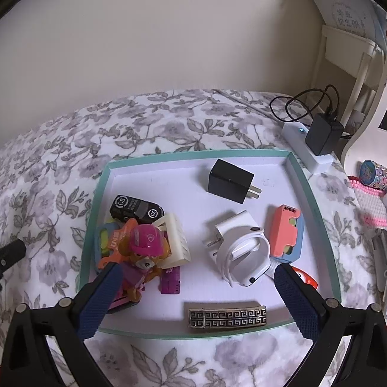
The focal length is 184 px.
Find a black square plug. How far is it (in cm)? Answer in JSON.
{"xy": [230, 181], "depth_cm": 20.7}
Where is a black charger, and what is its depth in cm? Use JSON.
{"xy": [324, 134], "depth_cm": 20.8}
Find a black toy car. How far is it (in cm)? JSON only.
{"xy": [135, 208], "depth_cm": 20.5}
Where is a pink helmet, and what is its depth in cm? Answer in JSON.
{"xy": [143, 249], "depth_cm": 14.1}
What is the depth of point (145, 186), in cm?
25.5
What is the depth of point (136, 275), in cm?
14.7
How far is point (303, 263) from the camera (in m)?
0.188
